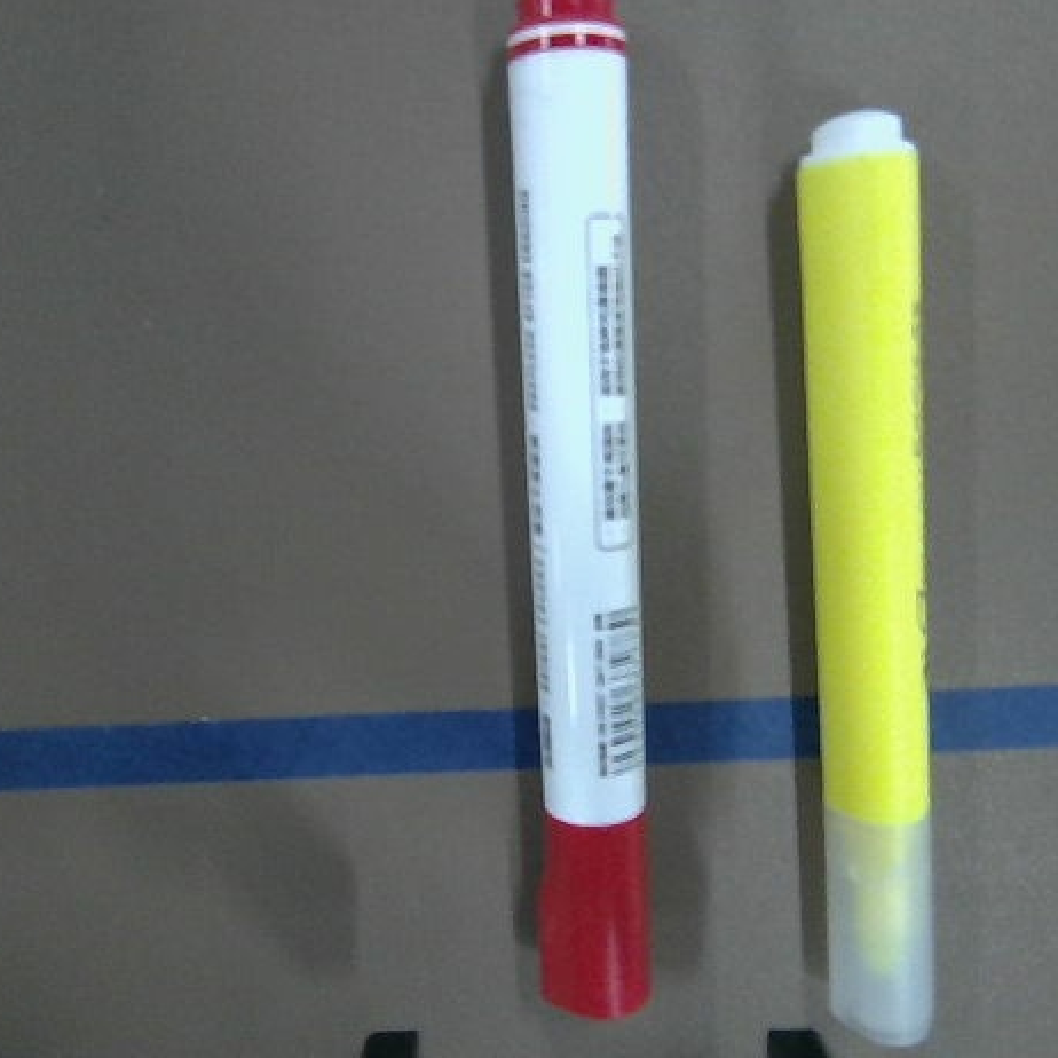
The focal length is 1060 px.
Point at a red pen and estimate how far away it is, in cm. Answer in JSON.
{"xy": [585, 534], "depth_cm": 14.3}
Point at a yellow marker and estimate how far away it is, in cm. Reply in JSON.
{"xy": [864, 534], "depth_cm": 14.4}
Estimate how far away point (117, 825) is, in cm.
16.5
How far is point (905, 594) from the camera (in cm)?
14.5
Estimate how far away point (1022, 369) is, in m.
0.153
